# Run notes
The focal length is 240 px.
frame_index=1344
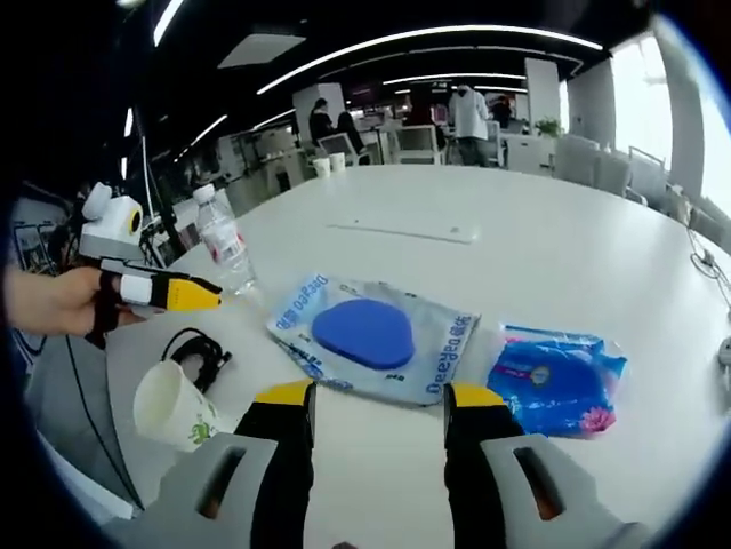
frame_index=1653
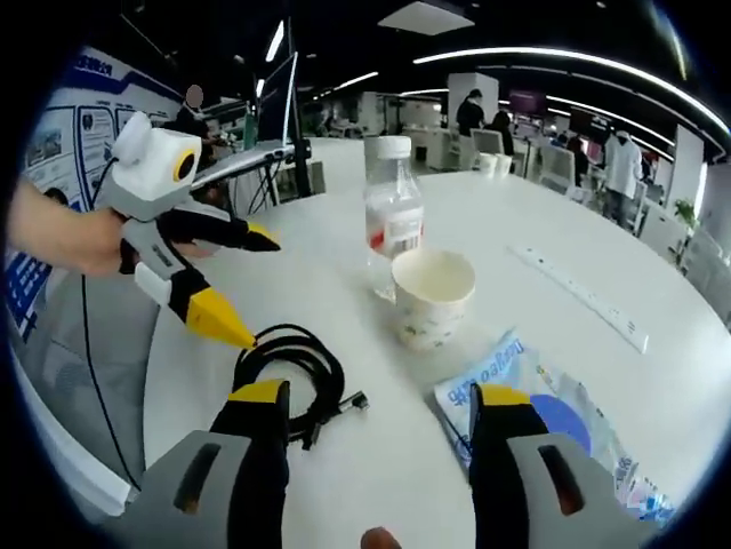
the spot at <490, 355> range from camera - 182 millimetres.
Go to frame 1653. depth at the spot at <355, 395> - 177 millimetres.
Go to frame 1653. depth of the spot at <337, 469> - 135 millimetres.
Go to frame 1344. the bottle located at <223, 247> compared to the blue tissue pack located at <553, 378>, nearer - The blue tissue pack.
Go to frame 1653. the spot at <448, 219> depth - 461 millimetres.
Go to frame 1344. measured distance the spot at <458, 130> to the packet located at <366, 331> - 2740 millimetres.
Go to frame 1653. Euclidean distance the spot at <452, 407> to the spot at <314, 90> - 5763 millimetres.
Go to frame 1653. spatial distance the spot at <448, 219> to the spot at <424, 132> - 4557 millimetres.
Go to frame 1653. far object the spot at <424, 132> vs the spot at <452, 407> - The spot at <424, 132>.
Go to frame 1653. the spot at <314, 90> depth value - 3908 millimetres.
